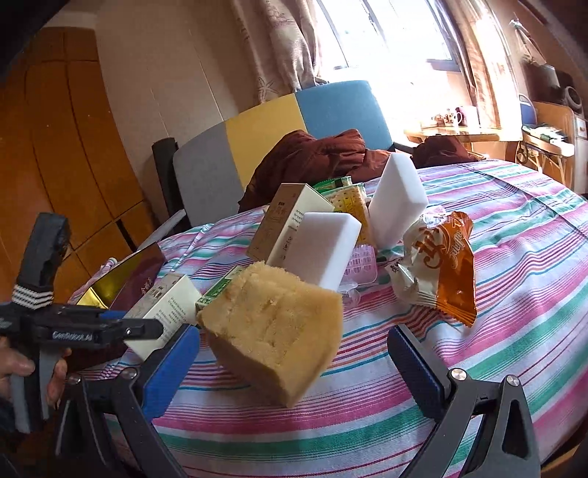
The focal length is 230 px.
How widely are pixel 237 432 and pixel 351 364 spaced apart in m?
0.094

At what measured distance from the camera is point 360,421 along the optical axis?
0.345 feet

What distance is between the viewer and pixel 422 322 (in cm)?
14.8

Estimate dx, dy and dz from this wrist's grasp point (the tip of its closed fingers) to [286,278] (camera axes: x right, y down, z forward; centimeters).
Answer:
(-0.5, -2.5, 0.8)

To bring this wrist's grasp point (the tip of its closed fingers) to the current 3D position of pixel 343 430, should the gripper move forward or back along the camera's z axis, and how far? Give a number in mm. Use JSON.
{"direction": "back", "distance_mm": 26}

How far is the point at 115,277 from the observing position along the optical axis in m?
0.427

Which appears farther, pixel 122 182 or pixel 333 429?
pixel 122 182

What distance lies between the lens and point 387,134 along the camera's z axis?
87.2cm

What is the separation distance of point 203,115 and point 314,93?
71.0 cm

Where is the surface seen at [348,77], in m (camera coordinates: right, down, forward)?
(0.309, -1.024, 0.951)

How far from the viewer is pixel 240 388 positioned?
150 mm

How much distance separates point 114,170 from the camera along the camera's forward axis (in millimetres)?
1094

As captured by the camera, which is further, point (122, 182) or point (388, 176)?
point (122, 182)

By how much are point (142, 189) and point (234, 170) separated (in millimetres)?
930

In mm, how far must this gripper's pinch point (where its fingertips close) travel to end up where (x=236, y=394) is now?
83

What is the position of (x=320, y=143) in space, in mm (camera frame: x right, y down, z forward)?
(55, -237, 421)

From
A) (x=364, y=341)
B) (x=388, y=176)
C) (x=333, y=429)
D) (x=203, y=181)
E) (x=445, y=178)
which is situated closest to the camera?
(x=333, y=429)

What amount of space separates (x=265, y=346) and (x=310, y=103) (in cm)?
108.3

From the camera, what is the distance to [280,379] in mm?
98

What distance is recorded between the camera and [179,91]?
1.007 metres

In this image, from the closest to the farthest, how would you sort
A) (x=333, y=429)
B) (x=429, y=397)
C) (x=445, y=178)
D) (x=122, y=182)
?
(x=429, y=397), (x=333, y=429), (x=445, y=178), (x=122, y=182)

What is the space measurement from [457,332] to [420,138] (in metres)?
1.250

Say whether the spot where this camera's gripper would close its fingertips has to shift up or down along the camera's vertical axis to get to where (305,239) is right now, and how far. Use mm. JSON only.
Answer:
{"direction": "up", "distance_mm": 53}

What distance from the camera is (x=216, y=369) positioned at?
0.172 m

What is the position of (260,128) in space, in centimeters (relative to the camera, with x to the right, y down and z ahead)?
(-15.7, -61.5, 93.4)

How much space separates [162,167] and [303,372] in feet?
4.723

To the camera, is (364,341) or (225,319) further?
(364,341)
